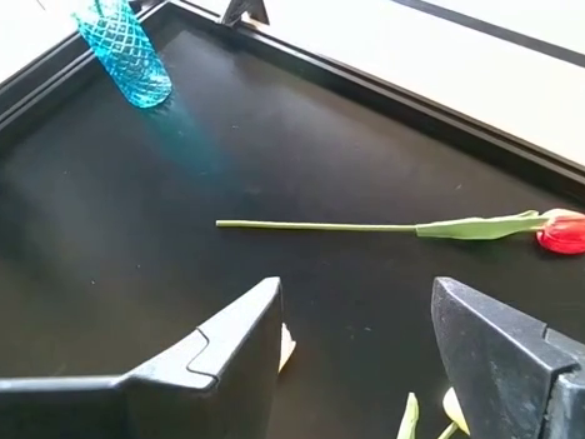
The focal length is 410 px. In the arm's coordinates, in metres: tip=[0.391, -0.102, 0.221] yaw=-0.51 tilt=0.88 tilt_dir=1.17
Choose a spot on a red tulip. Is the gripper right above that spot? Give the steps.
Red tulip: pixel (564, 232)
Spot straight below the gripper: (381, 397)
Offset right in the image: about 0.157 m
Offset up in the image: about 0.123 m
Image right, in the arm's axes = (cos(yaw), sin(yaw)) = (cos(-0.51), sin(-0.51)) = (0.873, -0.488)
Image up, in the arm's axes = (-sin(yaw), cos(yaw)) = (0.488, 0.873)
Move = offset right * image right + offset up * image up = 0.157 * (0.873, -0.488) + 0.123 * (0.488, 0.873) = (0.197, 0.031) m
New position = tip + move = (0.391, -0.102) + (0.197, 0.031) = (0.588, -0.071) m
Distance to move = sqrt(0.197^2 + 0.031^2) = 0.199 m
Lined up (within 0.02 m)? 0.199 >= 0.02, so no
